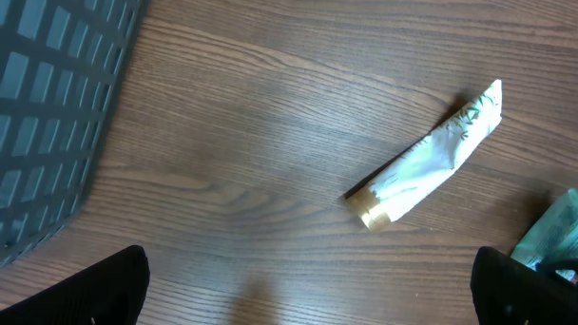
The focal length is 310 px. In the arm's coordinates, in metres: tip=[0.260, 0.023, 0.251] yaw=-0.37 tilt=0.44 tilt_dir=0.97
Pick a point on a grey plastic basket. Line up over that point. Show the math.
Grey plastic basket: at (70, 22)
Spot straight below the gripper: (280, 178)
Gap right in the picture ≈ -0.151 m
Gap up in the picture ≈ 0.122 m
Picture right, in the arm's axes = (cos(yaw), sin(yaw)) = (cos(-0.37), sin(-0.37)) = (0.932, -0.362)
Picture up, in the arm's axes = (-sin(yaw), cos(yaw)) = (0.362, 0.932)
Move = gap right * picture right + gap up * picture up = -0.151 * (0.932, -0.362) + 0.122 * (0.362, 0.932) = (-0.097, 0.168) m
Goal = tip + move = (0.260, 0.023) + (-0.097, 0.168) = (0.163, 0.191) m
Distance to move = sqrt((-0.097)^2 + 0.168^2) = 0.194 m
Lined up already (within 0.02 m)? 0.194 >= 0.02, so no
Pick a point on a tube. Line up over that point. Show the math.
Tube: at (423, 167)
Spot straight below the gripper: (280, 178)
Gap right in the picture ≈ 0.154 m
Gap up in the picture ≈ 0.015 m
Picture right, in the arm's axes = (cos(yaw), sin(yaw)) = (cos(-0.37), sin(-0.37)) = (0.932, -0.362)
Picture up, in the arm's axes = (-sin(yaw), cos(yaw)) = (0.362, 0.932)
Move = gap right * picture right + gap up * picture up = 0.154 * (0.932, -0.362) + 0.015 * (0.362, 0.932) = (0.149, -0.042) m
Goal = tip + move = (0.260, 0.023) + (0.149, -0.042) = (0.409, -0.019) m
Distance to move = sqrt(0.149^2 + (-0.042)^2) = 0.155 m
Lined up already (within 0.02 m)? 0.155 >= 0.02, so no
